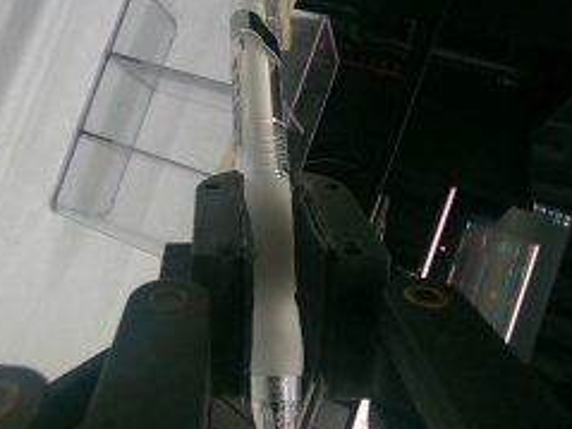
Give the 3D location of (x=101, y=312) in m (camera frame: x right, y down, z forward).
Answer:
(-0.122, 0.065, 0.335)

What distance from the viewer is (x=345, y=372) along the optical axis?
8.2cm

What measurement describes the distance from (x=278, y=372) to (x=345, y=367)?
0.010m

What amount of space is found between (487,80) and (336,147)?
23.54 inches

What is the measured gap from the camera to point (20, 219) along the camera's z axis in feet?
0.750

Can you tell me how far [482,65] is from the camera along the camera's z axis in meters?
1.871

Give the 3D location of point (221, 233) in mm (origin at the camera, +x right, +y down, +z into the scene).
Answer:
(-10, 3, 81)

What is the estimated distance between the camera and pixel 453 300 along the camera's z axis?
0.244 ft

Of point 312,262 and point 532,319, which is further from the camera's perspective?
point 532,319

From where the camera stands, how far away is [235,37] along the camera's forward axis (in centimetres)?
9.7

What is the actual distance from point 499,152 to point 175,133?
68.35 inches

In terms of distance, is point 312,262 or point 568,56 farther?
point 568,56

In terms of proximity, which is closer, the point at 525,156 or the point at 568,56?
the point at 568,56

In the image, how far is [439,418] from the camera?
0.057 m

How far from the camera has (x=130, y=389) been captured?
54mm

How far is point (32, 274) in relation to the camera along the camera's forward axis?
9.89 inches
